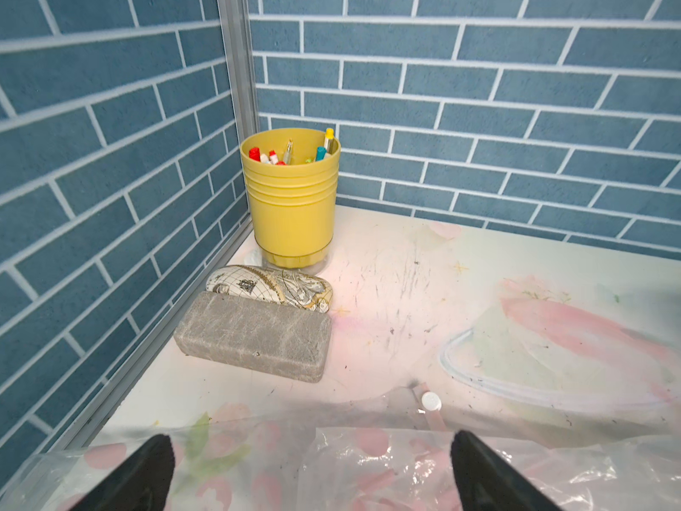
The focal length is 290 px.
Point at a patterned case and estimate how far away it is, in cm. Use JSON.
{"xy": [269, 288], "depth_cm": 34.0}
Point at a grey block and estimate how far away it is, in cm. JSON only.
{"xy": [256, 341], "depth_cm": 29.0}
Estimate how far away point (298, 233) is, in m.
0.350
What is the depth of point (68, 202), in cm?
27.7
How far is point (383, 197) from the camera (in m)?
0.514
